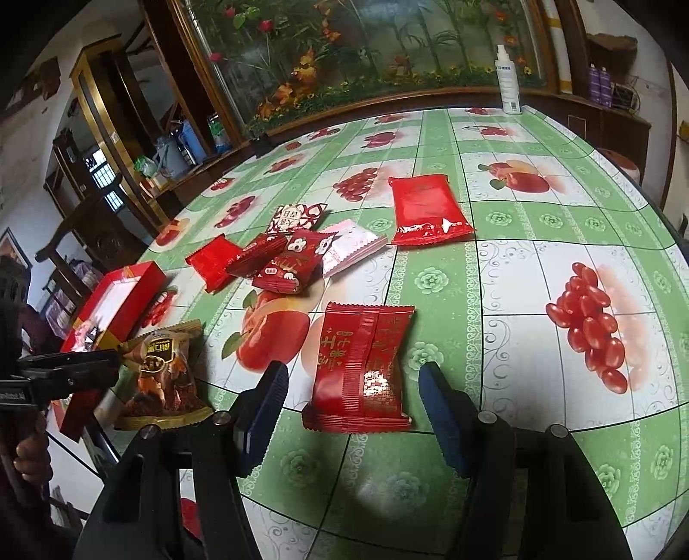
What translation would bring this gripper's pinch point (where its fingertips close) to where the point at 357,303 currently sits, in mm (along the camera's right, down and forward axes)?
(3, -32, 44)

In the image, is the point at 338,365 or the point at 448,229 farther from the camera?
the point at 448,229

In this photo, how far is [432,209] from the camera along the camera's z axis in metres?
0.199

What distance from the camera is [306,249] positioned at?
0.682 ft

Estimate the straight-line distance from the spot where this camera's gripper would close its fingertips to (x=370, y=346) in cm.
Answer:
1.4

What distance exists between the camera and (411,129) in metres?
0.428

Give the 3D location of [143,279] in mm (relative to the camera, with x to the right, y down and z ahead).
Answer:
(-262, -21, 258)

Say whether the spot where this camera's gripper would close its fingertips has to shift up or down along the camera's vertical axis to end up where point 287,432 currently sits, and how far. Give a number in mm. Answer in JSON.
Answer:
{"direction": "down", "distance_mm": 37}

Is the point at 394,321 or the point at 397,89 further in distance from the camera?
the point at 397,89

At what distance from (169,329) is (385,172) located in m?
0.293

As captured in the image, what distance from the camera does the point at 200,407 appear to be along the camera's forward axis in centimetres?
14.4

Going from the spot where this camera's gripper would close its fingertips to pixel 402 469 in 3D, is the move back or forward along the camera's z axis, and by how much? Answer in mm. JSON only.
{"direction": "back", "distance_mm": 30}

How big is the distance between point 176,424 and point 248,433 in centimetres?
10.5

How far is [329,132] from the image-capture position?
1.948ft

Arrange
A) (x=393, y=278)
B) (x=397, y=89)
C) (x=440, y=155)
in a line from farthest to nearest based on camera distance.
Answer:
(x=397, y=89) → (x=440, y=155) → (x=393, y=278)

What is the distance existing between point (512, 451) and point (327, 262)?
0.535 ft

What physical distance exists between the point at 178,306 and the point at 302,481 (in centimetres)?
23.6

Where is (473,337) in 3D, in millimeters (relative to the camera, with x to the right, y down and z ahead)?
(67, 22, 133)

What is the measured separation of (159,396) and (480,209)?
0.287m

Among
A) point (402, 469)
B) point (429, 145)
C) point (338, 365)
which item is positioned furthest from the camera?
point (429, 145)

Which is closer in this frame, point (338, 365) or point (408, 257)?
point (338, 365)

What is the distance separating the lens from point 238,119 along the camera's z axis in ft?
4.093

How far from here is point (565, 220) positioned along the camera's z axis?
16.5 cm

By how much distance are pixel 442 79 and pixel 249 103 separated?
108.9 centimetres

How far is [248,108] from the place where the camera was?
1206mm

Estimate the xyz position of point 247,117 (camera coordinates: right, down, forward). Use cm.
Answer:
(-62.9, -108.9, 125.1)

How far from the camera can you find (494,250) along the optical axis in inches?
6.60
